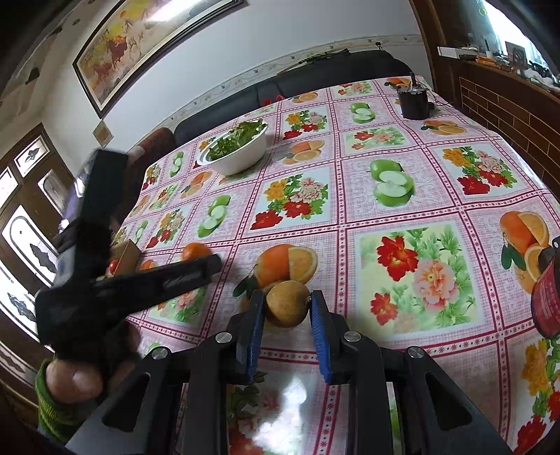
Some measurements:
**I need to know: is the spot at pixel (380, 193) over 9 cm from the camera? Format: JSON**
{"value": true}

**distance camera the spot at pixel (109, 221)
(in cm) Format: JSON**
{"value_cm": 9.0}

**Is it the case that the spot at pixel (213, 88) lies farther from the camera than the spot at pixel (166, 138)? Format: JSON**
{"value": false}

